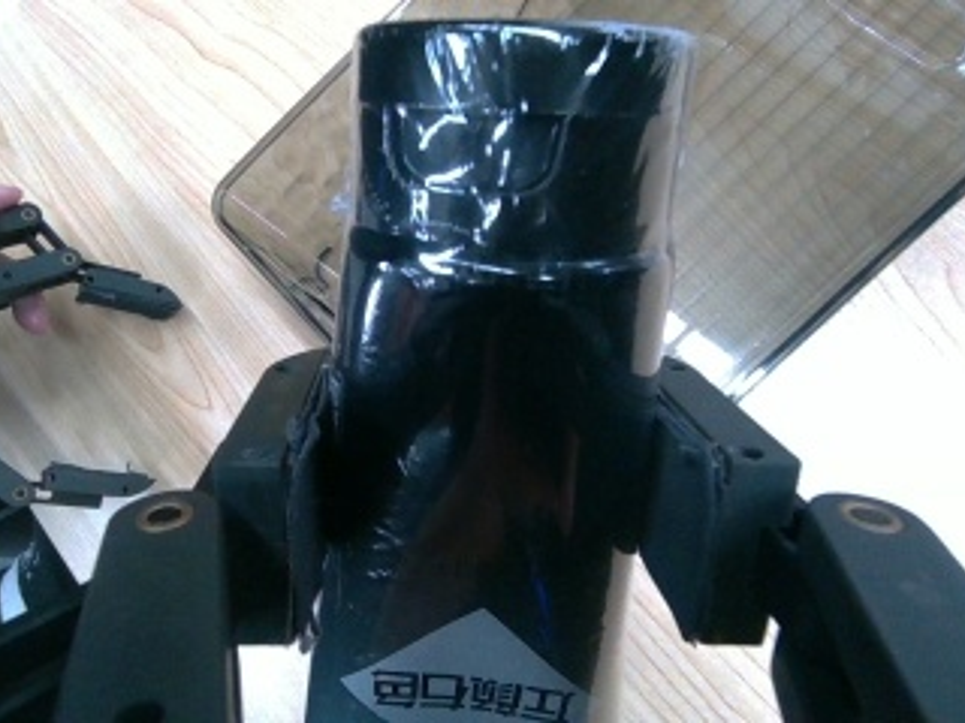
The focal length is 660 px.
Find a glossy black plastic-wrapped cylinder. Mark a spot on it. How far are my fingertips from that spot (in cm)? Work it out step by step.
Where the fingertips would meet: pixel (469, 399), depth: about 11.2 cm
Glossy black plastic-wrapped cylinder: pixel (487, 399), depth: about 7.2 cm
Ahead = object depth - fingertip depth = 7.2 - 11.2 = -4.0 cm
Right of the fingertips: about -0.1 cm
Down from the fingertips: about -0.2 cm
Total distance = sqrt(ahead^2 + right^2 + down^2) = sqrt((-4.0)^2 + (-0.1)^2 + (-0.2)^2) = 4.0 cm
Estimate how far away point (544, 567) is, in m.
0.08
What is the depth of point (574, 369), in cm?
7.2
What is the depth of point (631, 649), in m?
0.23
